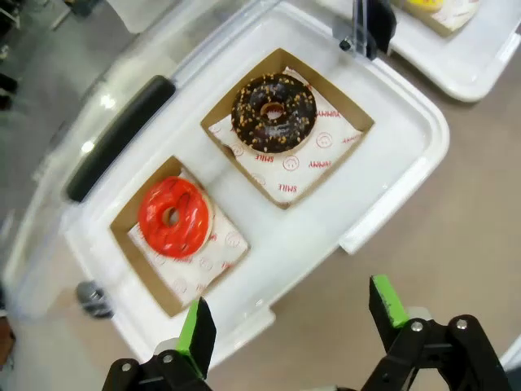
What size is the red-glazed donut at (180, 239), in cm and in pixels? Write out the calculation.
Physical span ~ 8.5 cm
Opposite edges: (148, 191), (202, 245)
Span in pixels = sqrt((202 - 148)**2 + (245 - 191)**2) = 76 px
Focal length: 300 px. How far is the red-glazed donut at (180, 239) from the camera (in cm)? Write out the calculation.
Depth = focal length * physical span / span in pixels = 300 * 8.5 / 76 = 33.6 cm
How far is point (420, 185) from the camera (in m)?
0.29
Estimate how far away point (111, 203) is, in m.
0.37
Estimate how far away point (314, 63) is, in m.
0.31
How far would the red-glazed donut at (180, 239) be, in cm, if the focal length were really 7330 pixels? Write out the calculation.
Depth = focal length * physical span / span in pixels = 7330 * 8.5 / 76 = 819.8 cm
